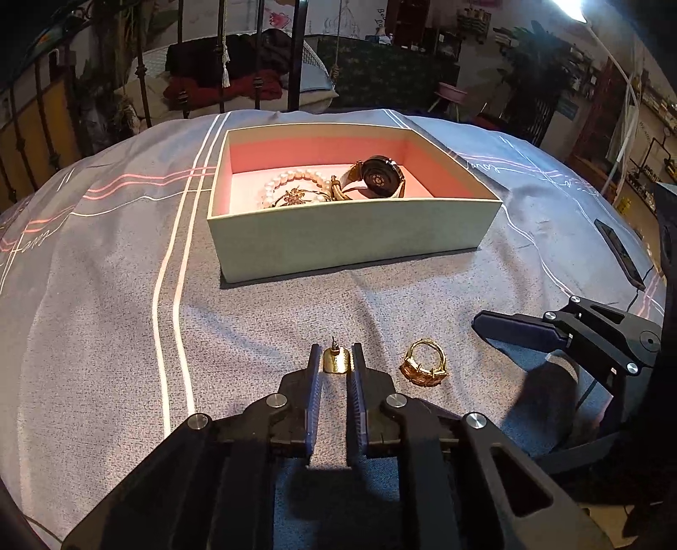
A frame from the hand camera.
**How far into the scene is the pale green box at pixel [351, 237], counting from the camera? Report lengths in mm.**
approximately 147 millimeters

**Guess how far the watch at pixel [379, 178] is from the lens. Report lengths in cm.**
approximately 21.0 centimeters

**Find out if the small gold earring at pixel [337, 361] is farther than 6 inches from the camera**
no

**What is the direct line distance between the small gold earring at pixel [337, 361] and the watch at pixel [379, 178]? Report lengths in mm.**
approximately 161 millimeters

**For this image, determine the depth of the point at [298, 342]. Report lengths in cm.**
approximately 12.6 centimeters

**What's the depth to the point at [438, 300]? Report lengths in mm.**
approximately 153 millimeters

